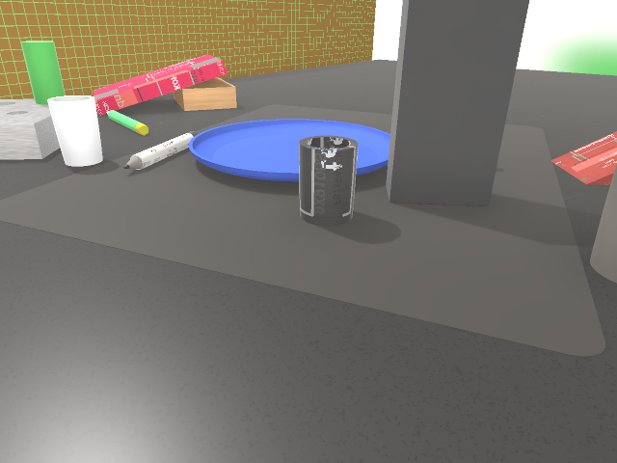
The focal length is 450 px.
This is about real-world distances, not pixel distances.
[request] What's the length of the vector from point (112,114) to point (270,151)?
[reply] 24.8 cm
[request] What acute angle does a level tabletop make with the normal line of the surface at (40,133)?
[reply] 1 deg
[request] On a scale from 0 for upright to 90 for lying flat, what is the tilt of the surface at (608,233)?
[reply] 2 deg
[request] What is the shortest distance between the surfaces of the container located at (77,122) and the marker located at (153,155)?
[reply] 3.9 cm
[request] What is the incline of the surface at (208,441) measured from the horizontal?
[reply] 0 deg
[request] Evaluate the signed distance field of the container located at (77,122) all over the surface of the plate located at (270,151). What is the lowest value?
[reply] 7.8 cm
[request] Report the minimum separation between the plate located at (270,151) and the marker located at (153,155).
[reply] 1.1 cm
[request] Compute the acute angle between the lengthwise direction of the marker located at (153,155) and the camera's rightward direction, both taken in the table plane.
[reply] 72 deg
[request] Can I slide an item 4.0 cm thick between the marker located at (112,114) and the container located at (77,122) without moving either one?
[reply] yes
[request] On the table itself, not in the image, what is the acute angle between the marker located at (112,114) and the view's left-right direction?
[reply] 51 deg
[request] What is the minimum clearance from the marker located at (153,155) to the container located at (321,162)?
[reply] 16.0 cm
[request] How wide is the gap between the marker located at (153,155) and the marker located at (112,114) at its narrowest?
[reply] 6.4 cm
